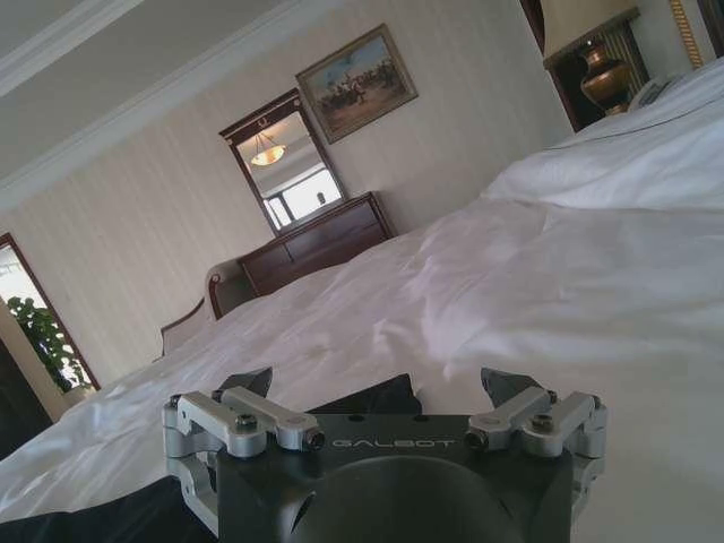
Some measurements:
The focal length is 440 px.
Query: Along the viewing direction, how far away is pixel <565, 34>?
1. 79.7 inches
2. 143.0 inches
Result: 1
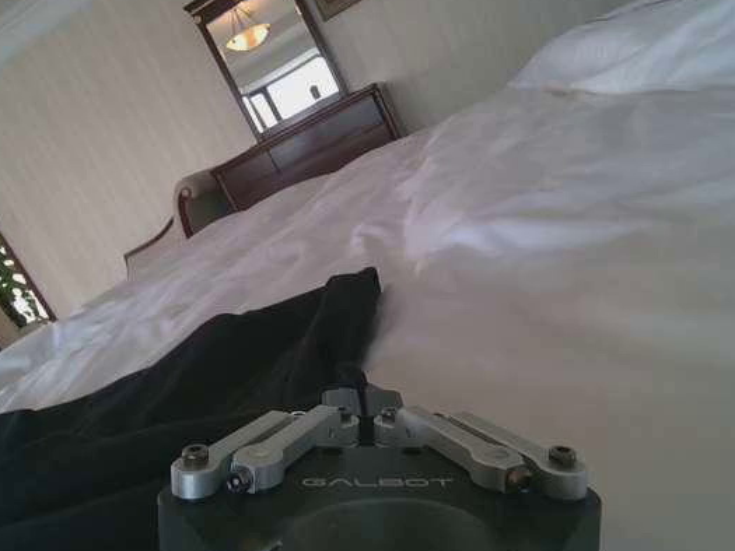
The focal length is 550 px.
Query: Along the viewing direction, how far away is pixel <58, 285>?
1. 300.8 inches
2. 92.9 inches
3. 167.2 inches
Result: 3
